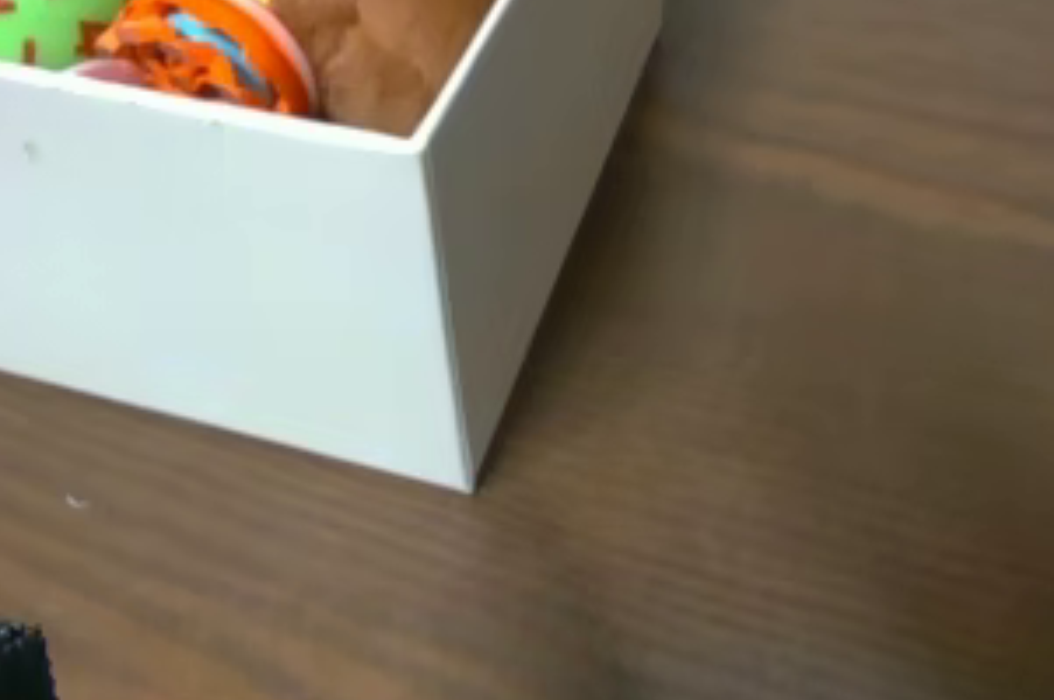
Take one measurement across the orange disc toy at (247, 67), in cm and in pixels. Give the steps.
True size ≈ 5.0 cm
Endpoints: (128, 0), (314, 104)
Size in the image = √((314 - 128)² + (104 - 0)²) = 213 px
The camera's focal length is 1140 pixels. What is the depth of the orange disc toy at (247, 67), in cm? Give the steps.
Distance from the camera = focal length × true size / size in the image = 1140 × 5.0 / 213 = 26.8 cm
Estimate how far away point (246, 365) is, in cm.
24.0
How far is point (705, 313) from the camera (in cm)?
29.2
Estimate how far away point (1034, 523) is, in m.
0.25
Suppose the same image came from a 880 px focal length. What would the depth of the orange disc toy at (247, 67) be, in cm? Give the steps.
Distance from the camera = focal length × true size / size in the image = 880 × 5.0 / 213 = 20.7 cm
